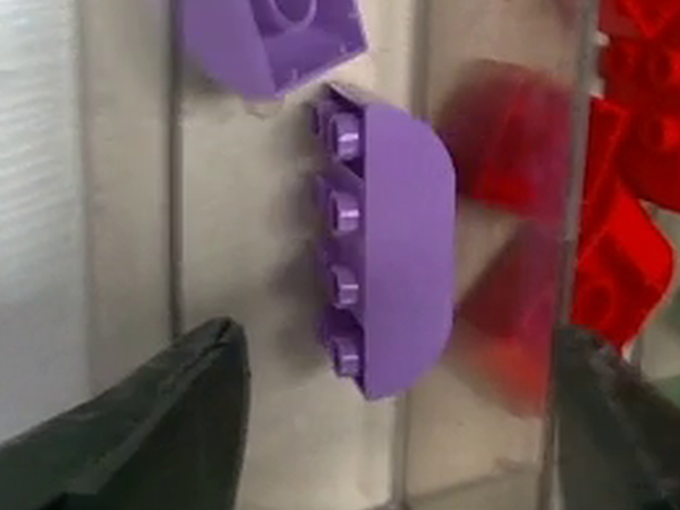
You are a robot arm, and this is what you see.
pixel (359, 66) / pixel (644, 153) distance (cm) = 7
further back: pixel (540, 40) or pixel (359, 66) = pixel (359, 66)
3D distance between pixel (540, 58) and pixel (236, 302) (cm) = 9
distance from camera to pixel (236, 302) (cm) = 24
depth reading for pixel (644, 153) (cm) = 25
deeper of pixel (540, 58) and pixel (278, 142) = pixel (278, 142)
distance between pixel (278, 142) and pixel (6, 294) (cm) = 6
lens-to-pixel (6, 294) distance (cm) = 21
